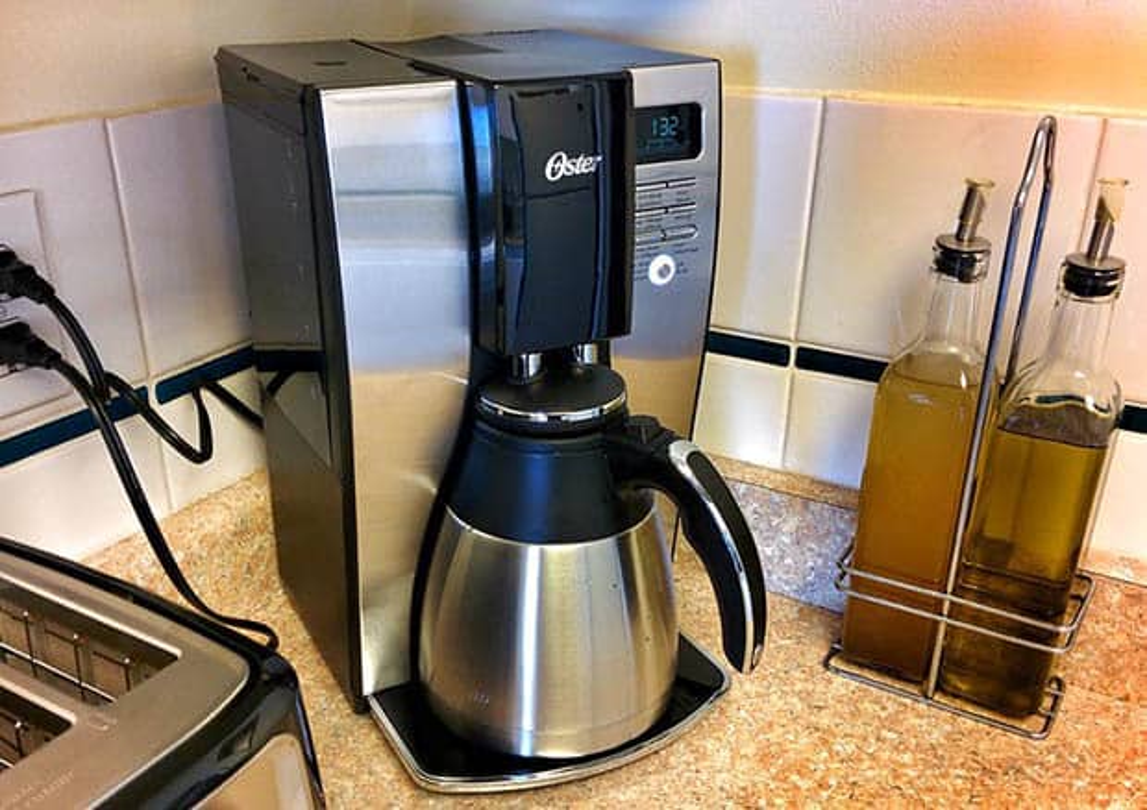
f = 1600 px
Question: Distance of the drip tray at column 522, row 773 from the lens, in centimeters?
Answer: ~78.5 cm

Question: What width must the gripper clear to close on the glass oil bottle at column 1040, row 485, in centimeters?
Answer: ~5.7 cm

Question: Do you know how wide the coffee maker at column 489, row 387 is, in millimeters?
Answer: ~211 mm

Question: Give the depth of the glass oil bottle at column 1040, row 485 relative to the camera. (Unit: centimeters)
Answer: ~80.9 cm

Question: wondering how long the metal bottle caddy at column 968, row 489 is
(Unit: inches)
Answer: ~12.6 in

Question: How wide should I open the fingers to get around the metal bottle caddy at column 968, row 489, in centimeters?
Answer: ~13.0 cm

